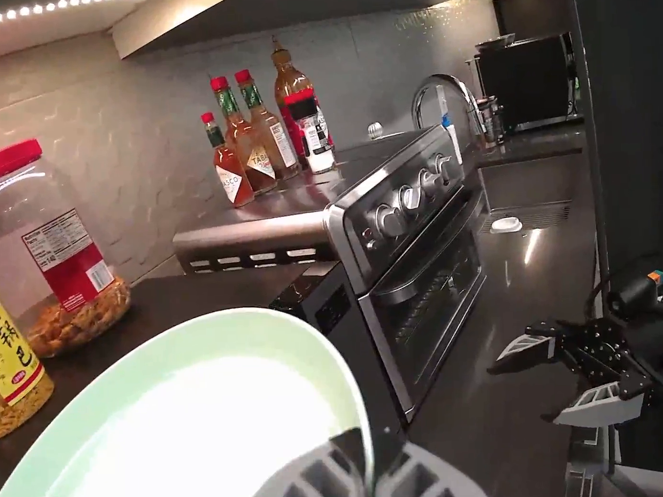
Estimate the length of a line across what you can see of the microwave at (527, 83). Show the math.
Real size ≈ 35.4 cm
Opposite edges: (520, 41), (535, 126)
Size in the image = √((535 − 520)² + (126 − 41)²) = 86 px
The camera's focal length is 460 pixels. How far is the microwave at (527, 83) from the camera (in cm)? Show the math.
Depth = focal length × real size ÷ size in the image = 460 × 35.4 ÷ 86 = 189.3 cm
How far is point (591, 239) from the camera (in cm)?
104.1
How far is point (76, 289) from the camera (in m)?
0.485
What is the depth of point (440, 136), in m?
0.756
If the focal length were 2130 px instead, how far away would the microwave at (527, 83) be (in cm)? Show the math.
Depth = focal length × real size ÷ size in the image = 2130 × 35.4 ÷ 86 = 876.8 cm
